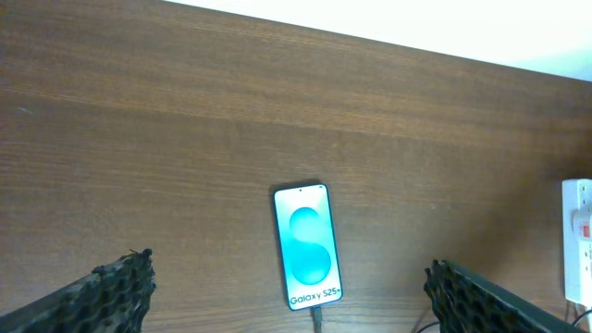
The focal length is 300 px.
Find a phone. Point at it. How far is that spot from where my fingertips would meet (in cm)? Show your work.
Where the fingertips would meet: at (293, 273), depth ≈ 9.5 cm
Phone: at (301, 203), depth ≈ 39.8 cm
Forward = object depth - fingertip depth = 39.8 - 9.5 = 30.3 cm
Right of the fingertips ≈ 0.7 cm
Down from the fingertips ≈ 1.4 cm
Distance = sqrt(forward^2 + right^2 + down^2) = sqrt(30.3^2 + 0.7^2 + 1.4^2) = 30.3 cm
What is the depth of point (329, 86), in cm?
43.8
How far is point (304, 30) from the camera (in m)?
0.437
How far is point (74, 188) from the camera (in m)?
0.346
